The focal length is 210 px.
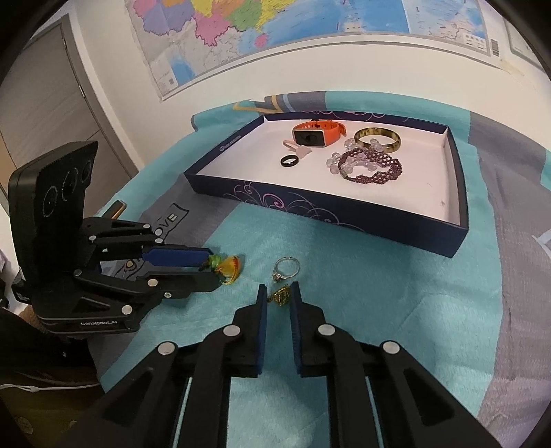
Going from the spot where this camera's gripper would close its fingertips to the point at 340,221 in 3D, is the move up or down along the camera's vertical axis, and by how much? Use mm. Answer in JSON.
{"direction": "up", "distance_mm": 50}

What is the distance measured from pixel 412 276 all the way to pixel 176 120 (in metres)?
0.833

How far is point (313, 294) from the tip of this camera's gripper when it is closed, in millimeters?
23

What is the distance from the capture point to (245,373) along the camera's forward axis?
2.62 inches

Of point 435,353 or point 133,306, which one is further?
point 133,306

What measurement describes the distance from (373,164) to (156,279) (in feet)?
0.719

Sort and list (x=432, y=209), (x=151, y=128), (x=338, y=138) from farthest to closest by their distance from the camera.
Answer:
(x=151, y=128) > (x=338, y=138) > (x=432, y=209)

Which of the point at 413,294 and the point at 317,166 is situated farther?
the point at 317,166

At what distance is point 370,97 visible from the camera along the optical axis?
26.4 centimetres

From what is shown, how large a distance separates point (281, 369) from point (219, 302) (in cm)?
6.7

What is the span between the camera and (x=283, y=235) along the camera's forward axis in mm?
172

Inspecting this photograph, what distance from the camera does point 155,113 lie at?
26.07 inches

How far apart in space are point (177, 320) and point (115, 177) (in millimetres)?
1432

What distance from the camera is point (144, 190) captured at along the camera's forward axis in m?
0.343

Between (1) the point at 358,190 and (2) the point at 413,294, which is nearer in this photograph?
(2) the point at 413,294

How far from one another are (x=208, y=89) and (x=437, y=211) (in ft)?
1.924

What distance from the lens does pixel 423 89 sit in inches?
8.09

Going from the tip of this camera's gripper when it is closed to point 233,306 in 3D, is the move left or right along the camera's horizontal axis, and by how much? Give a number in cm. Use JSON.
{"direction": "left", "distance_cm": 3.2}

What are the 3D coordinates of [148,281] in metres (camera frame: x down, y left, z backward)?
(0.028, 0.086, -0.120)

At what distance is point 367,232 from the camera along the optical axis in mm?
148

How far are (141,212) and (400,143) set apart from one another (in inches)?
14.96

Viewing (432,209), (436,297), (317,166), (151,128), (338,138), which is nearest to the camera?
(436,297)

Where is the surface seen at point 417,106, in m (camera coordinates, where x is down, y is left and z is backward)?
(-0.203, -0.216, -0.223)

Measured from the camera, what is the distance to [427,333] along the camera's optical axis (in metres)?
0.090

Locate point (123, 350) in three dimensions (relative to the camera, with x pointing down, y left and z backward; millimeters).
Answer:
(103, 140, -134)

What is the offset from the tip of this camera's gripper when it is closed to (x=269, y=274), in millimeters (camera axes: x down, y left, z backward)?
(-10, 6, -22)

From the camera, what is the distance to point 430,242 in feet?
0.381
